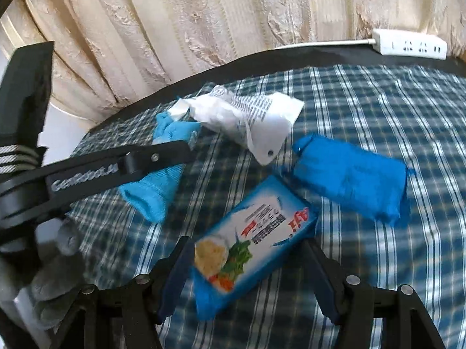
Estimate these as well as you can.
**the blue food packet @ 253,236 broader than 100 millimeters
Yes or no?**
no

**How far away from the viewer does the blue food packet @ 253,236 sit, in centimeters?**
11.7 centimeters

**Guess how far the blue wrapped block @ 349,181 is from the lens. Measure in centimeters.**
11.4 centimeters

